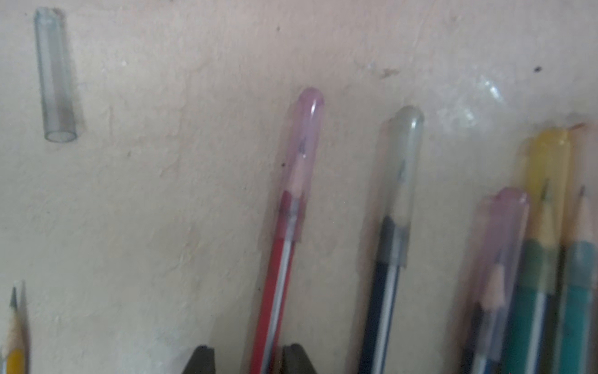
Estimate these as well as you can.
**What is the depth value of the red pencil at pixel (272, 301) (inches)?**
From the viewpoint of this photo, the red pencil at pixel (272, 301) is 4 in away.

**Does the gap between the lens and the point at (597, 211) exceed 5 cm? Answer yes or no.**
Yes.

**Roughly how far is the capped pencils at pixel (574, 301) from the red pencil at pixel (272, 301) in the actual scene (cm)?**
Taking depth into account, the capped pencils at pixel (574, 301) and the red pencil at pixel (272, 301) are 9 cm apart.

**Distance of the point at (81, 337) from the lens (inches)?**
From the lens, the point at (81, 337) is about 4 in away.

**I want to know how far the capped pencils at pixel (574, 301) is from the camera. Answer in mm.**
Seen from the camera, the capped pencils at pixel (574, 301) lies at a depth of 104 mm.

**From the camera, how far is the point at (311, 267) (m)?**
Looking through the camera, the point at (311, 267) is about 0.10 m away.

